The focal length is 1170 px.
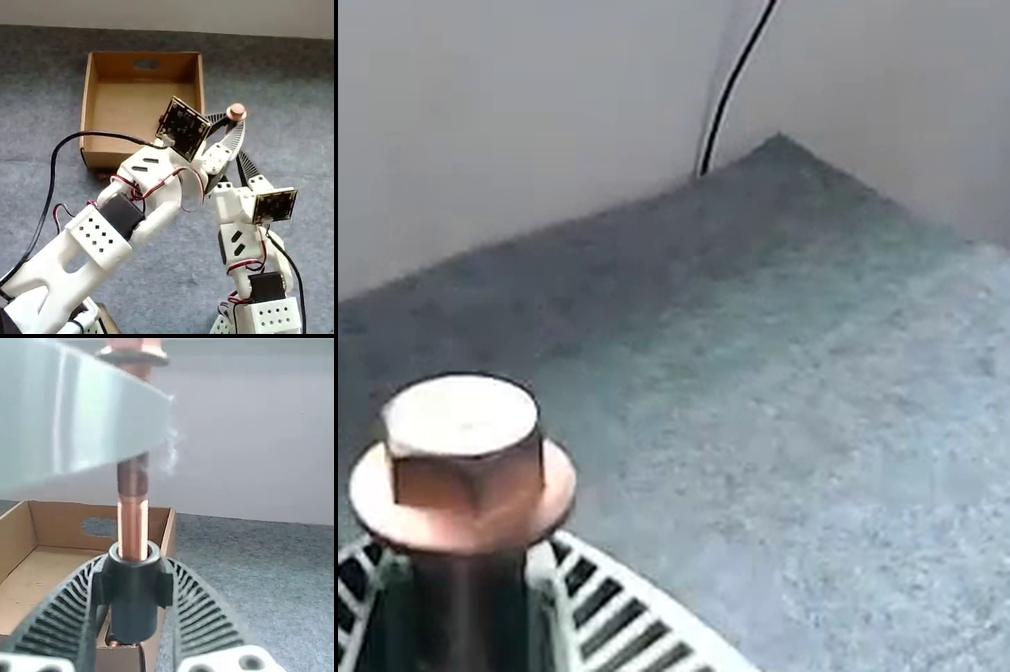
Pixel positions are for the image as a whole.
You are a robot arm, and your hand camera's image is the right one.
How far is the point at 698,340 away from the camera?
0.536 meters

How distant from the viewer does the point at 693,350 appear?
527mm

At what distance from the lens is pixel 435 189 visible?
1.800 feet

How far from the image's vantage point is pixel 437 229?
561 millimetres

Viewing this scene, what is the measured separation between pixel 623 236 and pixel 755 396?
13.6 cm

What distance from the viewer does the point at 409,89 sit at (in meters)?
0.509

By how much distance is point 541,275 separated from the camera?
0.556 m

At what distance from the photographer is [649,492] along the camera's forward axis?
44.2 centimetres

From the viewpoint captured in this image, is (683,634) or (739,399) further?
(739,399)

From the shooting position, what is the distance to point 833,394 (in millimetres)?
519

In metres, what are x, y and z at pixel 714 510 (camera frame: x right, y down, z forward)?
(0.015, 0.065, 0.442)

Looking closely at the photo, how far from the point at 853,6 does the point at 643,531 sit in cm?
42.4

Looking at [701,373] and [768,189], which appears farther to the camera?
[768,189]

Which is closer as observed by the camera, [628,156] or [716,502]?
[716,502]

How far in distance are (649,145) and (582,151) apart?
0.174 feet

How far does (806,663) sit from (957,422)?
0.163m

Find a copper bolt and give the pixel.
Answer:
(465, 513)

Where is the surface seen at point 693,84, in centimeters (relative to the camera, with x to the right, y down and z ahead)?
(1.0, -13.8, 65.9)
